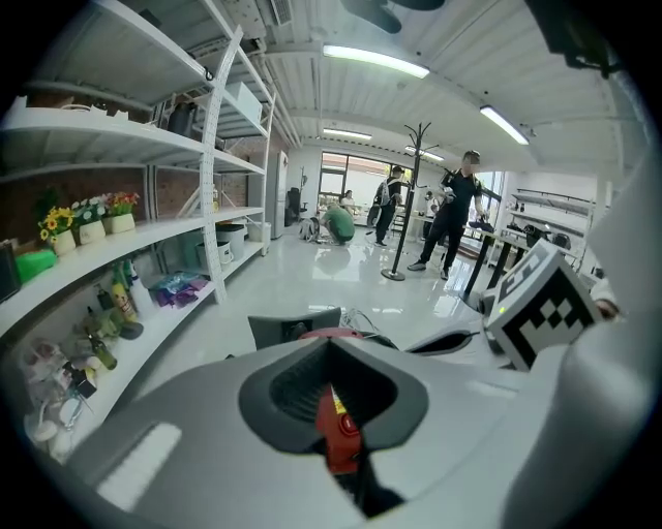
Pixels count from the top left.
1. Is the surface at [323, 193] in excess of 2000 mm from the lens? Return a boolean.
True
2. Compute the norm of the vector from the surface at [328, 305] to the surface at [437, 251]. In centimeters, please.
That's roughly 353.1 cm.
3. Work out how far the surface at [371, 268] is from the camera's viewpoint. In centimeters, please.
189.4 cm, roughly.
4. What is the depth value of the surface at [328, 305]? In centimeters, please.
Estimated at 110.6 cm.
